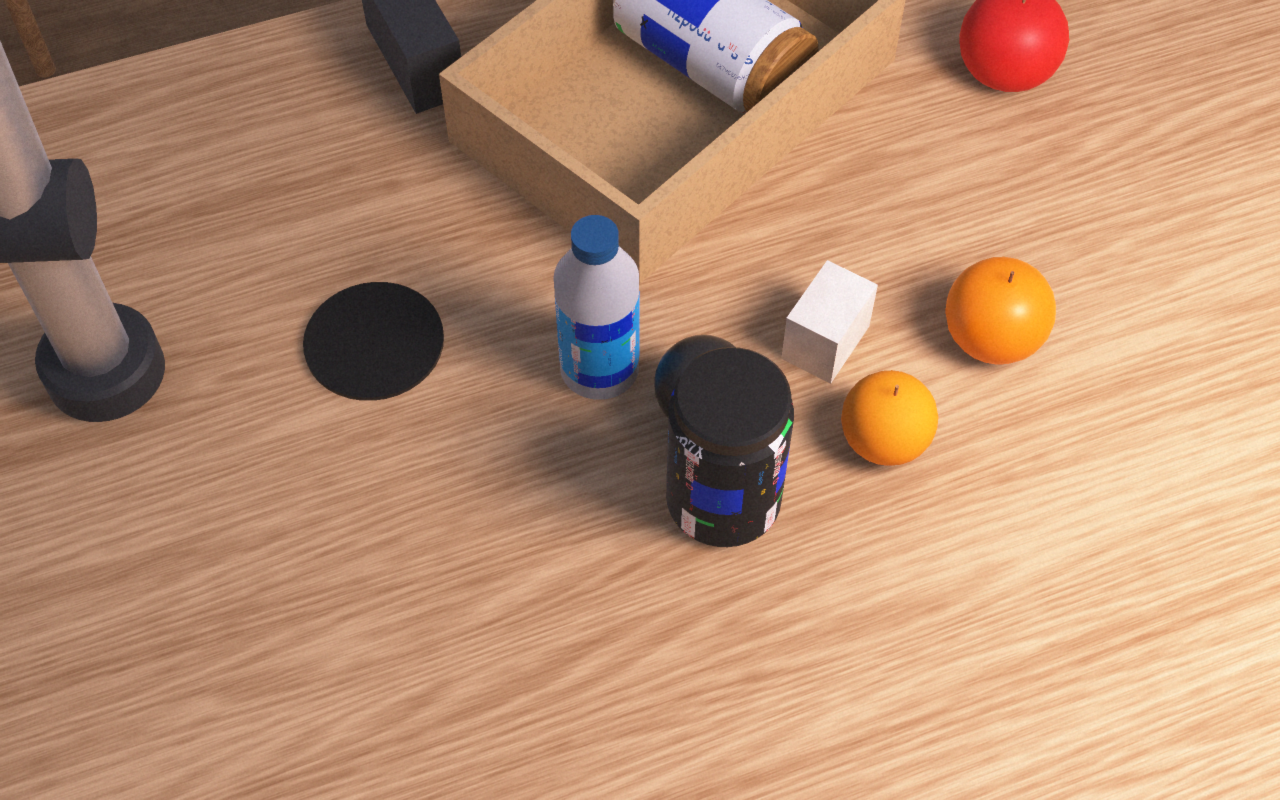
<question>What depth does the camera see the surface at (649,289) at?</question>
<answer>1.22 meters.</answer>
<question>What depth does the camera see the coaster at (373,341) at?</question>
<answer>1.19 meters.</answer>
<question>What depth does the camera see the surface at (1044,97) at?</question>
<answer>1.31 meters.</answer>
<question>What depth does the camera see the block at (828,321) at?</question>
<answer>1.14 meters.</answer>
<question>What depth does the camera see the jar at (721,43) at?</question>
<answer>1.25 meters.</answer>
